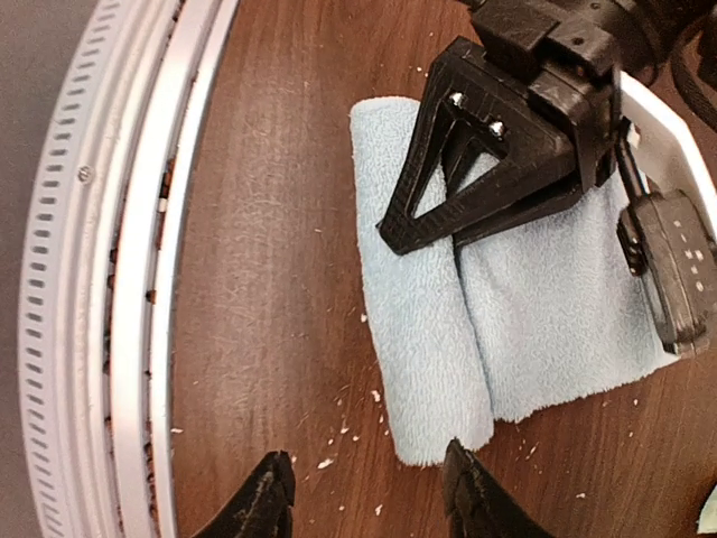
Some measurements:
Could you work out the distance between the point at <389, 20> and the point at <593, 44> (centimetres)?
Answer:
15.6
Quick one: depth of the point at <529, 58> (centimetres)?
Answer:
9.7
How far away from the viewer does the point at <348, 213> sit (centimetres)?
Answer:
19.1
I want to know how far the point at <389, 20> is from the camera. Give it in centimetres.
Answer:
20.0
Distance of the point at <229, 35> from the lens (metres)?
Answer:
0.200
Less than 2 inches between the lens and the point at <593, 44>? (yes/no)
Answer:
no
